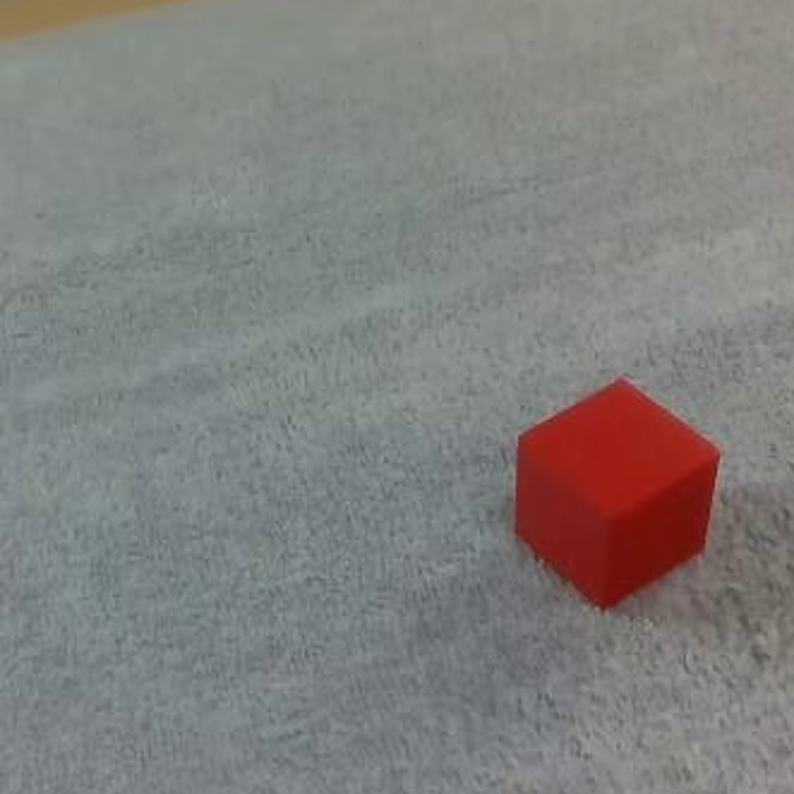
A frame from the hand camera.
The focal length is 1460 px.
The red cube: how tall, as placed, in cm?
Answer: It's 3.9 centimetres tall.
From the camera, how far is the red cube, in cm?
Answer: Its depth is about 38.4 centimetres.
